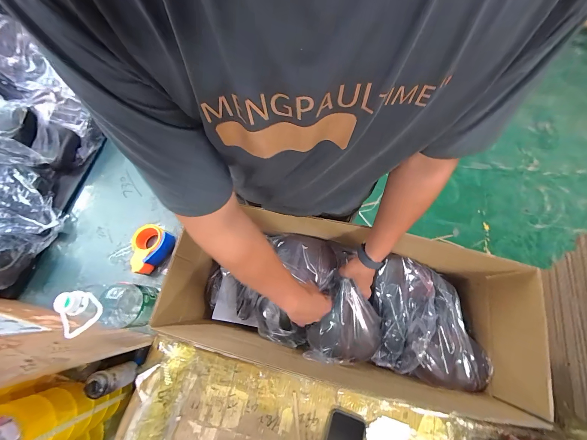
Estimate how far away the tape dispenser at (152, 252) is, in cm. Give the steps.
Edges: (150, 224), (150, 275)
True span ~ 15.7 cm
Span in pixels = 275 - 224 = 51 px
Focal length ~ 250 px
Distance = focal length * true span / span in pixels = 250 * 15.7 / 51 = 77.0 cm
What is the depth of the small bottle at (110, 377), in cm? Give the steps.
Edges: (83, 390), (138, 367)
True span ~ 13.7 cm
Span in pixels = sqrt((138 - 83)**2 + (390 - 367)**2) = 60 px
Distance = focal length * true span / span in pixels = 250 * 13.7 / 60 = 57.1 cm
